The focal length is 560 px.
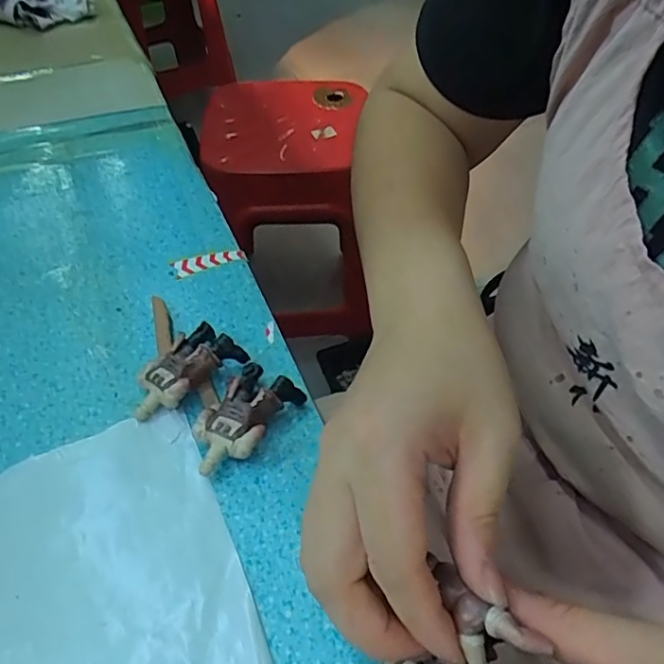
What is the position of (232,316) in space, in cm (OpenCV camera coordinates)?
(-5.9, -0.9, 33.0)

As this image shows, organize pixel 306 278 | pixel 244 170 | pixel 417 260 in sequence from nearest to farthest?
1. pixel 417 260
2. pixel 244 170
3. pixel 306 278

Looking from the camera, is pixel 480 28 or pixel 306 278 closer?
pixel 480 28

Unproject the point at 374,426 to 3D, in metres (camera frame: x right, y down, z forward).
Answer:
(0.014, 0.031, 0.181)

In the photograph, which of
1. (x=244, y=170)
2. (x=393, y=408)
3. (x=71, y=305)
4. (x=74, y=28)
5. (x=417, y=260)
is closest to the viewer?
(x=393, y=408)

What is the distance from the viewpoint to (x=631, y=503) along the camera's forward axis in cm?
27.2

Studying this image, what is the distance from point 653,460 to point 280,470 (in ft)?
0.55

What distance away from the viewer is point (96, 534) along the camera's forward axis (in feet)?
0.80

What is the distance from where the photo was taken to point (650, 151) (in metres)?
0.21

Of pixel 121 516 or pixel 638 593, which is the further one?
pixel 638 593

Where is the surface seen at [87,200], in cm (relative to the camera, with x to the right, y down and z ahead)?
(-17.2, -9.3, 39.2)

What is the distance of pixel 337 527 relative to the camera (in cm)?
18.6

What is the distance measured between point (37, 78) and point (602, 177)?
0.48 metres

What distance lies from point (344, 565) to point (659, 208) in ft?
0.57

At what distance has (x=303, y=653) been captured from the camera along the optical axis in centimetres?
21.9

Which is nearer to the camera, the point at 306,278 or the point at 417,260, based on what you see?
the point at 417,260

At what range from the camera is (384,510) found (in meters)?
0.18

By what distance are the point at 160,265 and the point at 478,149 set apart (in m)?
0.23

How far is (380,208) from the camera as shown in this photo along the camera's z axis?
30.9cm

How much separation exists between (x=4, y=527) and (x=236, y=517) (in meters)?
0.10

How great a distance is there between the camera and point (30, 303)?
32.9 centimetres

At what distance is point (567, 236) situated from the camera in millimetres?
245

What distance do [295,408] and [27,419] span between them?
0.14 m
